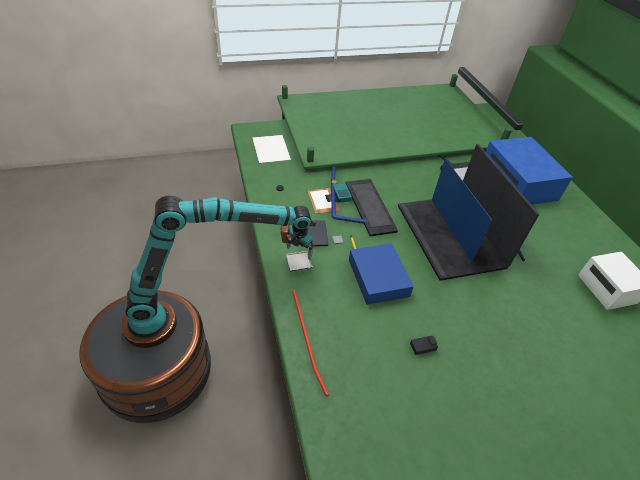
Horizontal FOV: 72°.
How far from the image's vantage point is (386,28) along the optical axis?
363.1 centimetres

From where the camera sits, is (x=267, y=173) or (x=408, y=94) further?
(x=408, y=94)

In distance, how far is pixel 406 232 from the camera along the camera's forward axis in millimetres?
2377

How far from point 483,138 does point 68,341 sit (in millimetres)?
2950

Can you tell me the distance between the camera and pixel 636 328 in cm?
202.9

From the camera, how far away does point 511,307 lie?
2069mm

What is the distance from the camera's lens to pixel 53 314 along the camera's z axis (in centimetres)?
278.6

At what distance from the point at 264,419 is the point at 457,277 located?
4.221 ft

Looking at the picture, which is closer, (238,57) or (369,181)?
(369,181)

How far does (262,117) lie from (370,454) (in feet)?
10.338

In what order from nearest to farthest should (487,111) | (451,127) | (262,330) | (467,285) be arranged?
(467,285) < (262,330) < (451,127) < (487,111)

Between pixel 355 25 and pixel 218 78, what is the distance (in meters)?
1.195

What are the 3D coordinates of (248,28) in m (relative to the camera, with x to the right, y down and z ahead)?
(-0.545, -1.611, 3.357)

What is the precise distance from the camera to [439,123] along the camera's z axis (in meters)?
3.088

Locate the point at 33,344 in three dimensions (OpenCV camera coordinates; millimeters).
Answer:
(-1713, 625, 2635)

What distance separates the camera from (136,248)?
321.0 centimetres

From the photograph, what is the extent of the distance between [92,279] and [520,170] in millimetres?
2816

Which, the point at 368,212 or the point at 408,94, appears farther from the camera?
the point at 408,94

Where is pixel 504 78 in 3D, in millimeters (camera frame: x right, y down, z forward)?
(1831, -1603, 4374)

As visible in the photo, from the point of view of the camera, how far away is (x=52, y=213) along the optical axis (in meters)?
3.405

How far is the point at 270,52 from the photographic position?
11.579ft

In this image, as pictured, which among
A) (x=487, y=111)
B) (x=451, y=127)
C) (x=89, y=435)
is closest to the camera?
(x=89, y=435)

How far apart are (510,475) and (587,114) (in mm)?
2899
